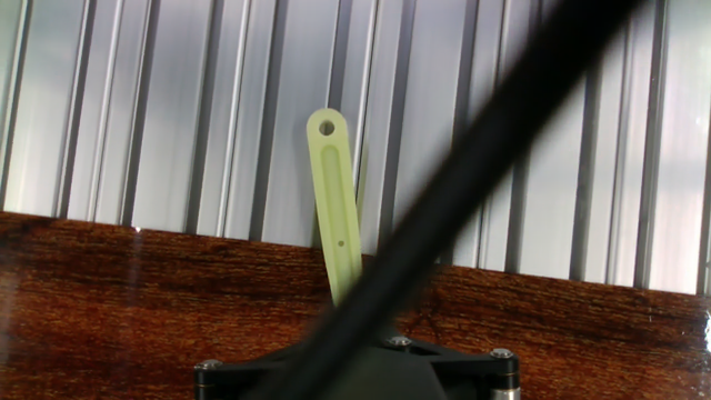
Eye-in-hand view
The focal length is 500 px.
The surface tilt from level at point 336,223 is 14°.
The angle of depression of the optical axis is 86°.
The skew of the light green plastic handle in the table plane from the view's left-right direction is 83°.
